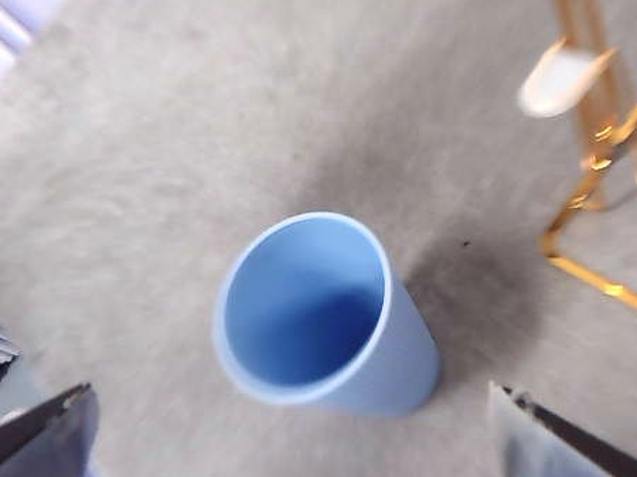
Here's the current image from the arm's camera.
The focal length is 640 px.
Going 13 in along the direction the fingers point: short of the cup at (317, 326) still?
No
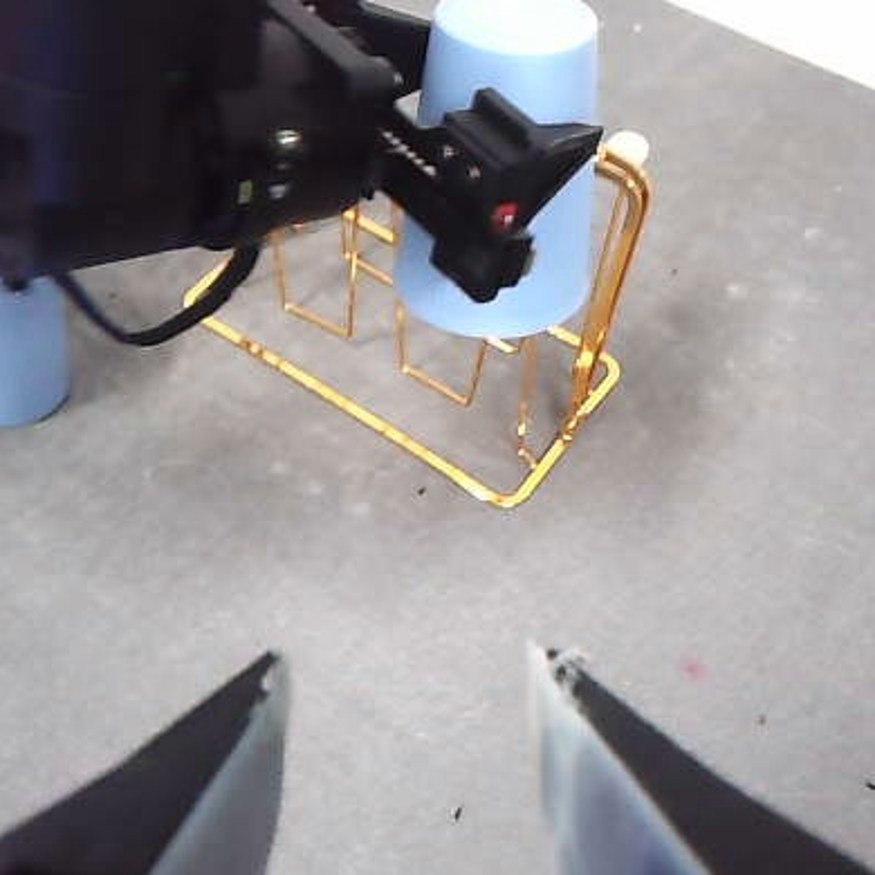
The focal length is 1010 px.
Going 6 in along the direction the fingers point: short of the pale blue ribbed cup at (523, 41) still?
Yes
